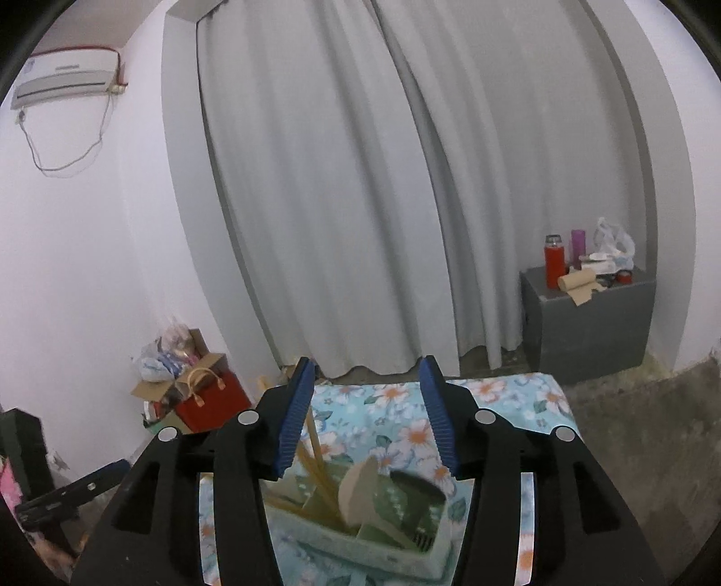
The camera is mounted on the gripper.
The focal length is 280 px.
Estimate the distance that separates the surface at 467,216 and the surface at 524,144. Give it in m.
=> 0.412m
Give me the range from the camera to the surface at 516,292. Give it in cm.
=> 102.2cm
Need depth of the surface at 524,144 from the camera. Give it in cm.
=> 81.5cm
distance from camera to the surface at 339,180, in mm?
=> 1046mm
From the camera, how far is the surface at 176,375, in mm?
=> 1058mm
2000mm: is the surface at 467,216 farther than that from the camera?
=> no
